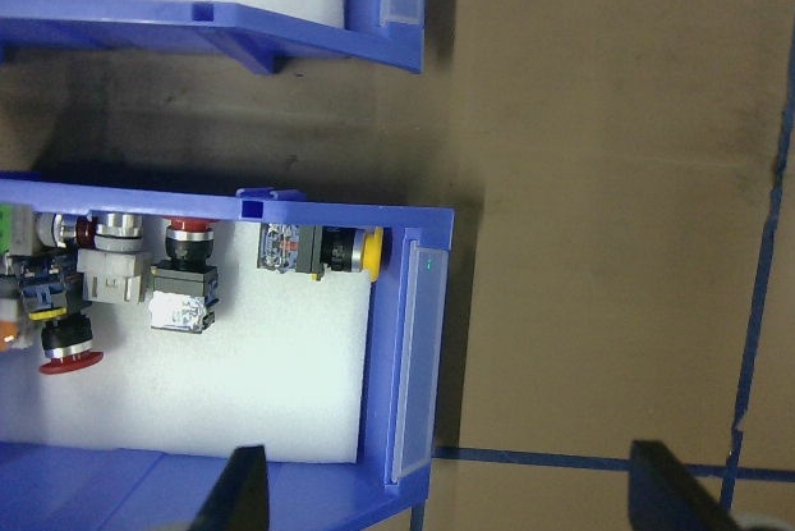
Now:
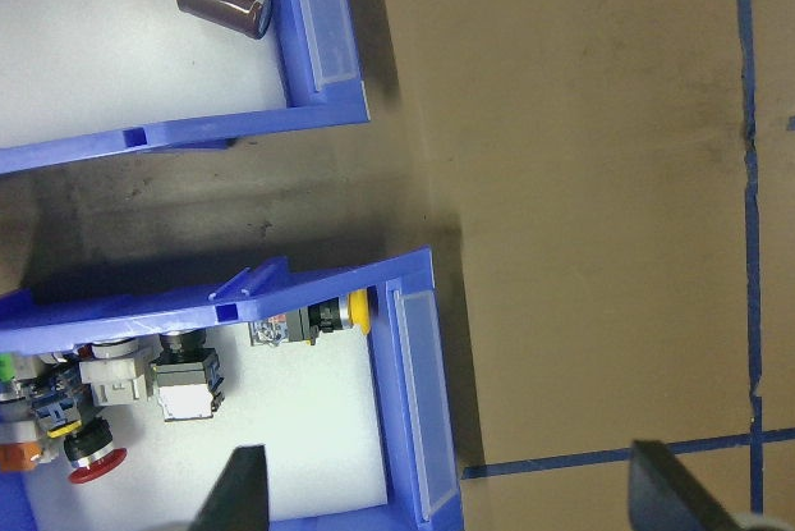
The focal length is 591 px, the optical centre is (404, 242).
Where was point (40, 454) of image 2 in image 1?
[15, 337]
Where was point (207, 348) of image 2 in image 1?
[209, 265]
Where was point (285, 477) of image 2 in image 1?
[258, 415]
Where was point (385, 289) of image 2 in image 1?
[403, 237]
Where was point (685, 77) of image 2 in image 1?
[729, 101]
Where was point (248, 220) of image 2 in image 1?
[276, 150]
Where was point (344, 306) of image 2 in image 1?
[358, 247]
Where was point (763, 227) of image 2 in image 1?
[775, 263]
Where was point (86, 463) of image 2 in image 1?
[60, 355]
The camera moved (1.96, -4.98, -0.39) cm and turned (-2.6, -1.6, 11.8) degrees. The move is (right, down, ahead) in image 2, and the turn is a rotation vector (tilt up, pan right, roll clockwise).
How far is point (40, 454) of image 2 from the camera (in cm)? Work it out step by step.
In image 1: (15, 337)
Lens distortion: small
Corrected for the turn = (15, 337) rotated by (2.6, 1.6, -11.8) degrees = (66, 382)
Disparity in y = 382 - 454 = -72 px
Pixels from centre = 382 - 242 = 140 px
Depth = (focal length · move down - pixels from centre · move ahead) / disparity = (591 · (-4.98) - 140 · (-0.39)) / (-72) = (-2943.18 - (-54.6)) / (-72) = -2888.58 / (-72) = 40.1 cm
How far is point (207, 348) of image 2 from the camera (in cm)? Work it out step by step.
In image 1: (209, 265)
Lens distortion: small
Corrected for the turn = (209, 265) rotated by (2.6, 1.6, -11.8) degrees = (233, 276)
Disparity in y = 276 - 348 = -72 px
Pixels from centre = 276 - 242 = 34 px
Depth = (focal length · move down - pixels from centre · move ahead) / disparity = (591 · (-4.98) - 34 · (-0.39)) / (-72) = (-2943.18 - (-13.26)) / (-72) = -2929.92 / (-72) = 40.7 cm
